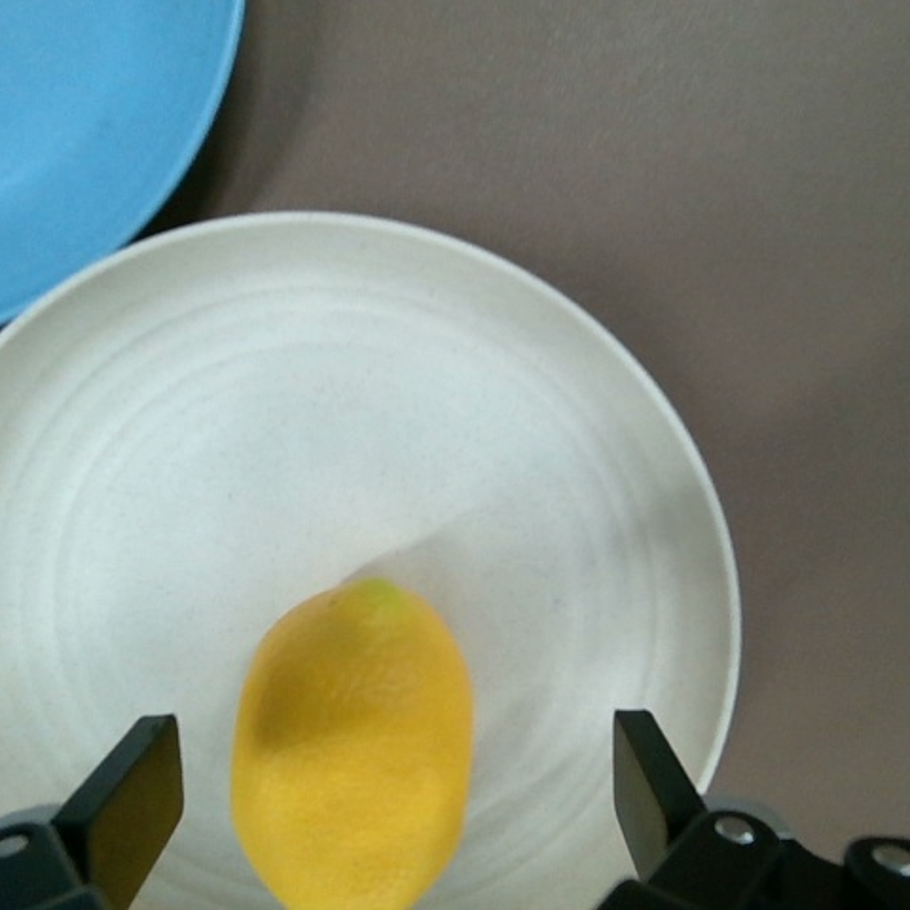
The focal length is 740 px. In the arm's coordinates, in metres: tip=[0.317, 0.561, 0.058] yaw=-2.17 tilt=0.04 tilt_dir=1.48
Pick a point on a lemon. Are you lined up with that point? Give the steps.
Lemon: at (353, 749)
Where the gripper would land: (398, 724)
Offset right in the image ≈ -0.009 m
Offset up in the image ≈ -0.003 m
Image right, in the arm's axes = (cos(yaw), sin(yaw)) = (cos(-2.17), sin(-2.17)) = (-0.564, -0.826)
Image up, in the arm's axes = (-sin(yaw), cos(yaw)) = (0.826, -0.564)
Move = offset right · image right + offset up · image up = -0.009 · (-0.564, -0.826) + (-0.003) · (0.826, -0.564) = (0.003, 0.009) m
Target = tip + move = (0.317, 0.561) + (0.003, 0.009) = (0.320, 0.570) m
Distance to move = √(0.003² + 0.009²) = 0.009 m
Lined up (within 0.02 m)? 0.009 < 0.02, so yes
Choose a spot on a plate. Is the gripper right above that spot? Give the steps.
Plate: at (215, 474)
Where the gripper would land: (398, 724)
Offset right in the image ≈ -0.052 m
Offset up in the image ≈ 0.051 m
Image right, in the arm's axes = (cos(yaw), sin(yaw)) = (cos(-2.17), sin(-2.17)) = (-0.564, -0.826)
Image up, in the arm's axes = (-sin(yaw), cos(yaw)) = (0.826, -0.564)
Move = offset right · image right + offset up · image up = -0.052 · (-0.564, -0.826) + 0.051 · (0.826, -0.564) = (0.071, 0.014) m
Target = tip + move = (0.317, 0.561) + (0.071, 0.014) = (0.388, 0.575) m
Distance to move = √(0.071² + 0.014²) = 0.072 m
Lined up (within 0.02 m)? 0.072 ≥ 0.02, so no
